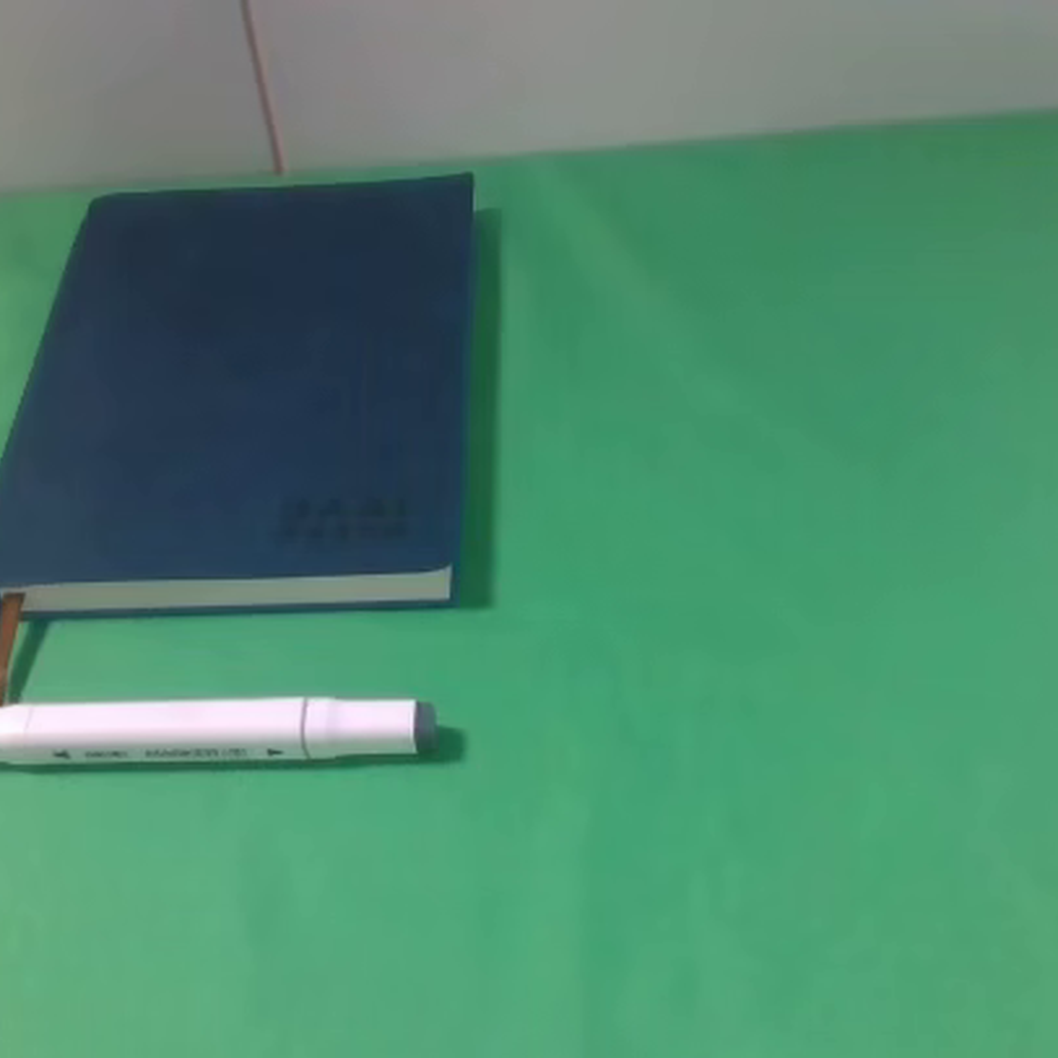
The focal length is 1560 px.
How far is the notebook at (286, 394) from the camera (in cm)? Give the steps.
Actual size: about 15.7 cm
Edges: (21, 403), (465, 389)
Size in pixels = sqrt((465 - 21)^2 + (403 - 389)^2) = 444 px
Depth = focal length * actual size / size in pixels = 1560 * 15.7 / 444 = 55.2 cm
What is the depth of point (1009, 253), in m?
0.60
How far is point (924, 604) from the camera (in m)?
0.48
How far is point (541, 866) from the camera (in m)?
0.42
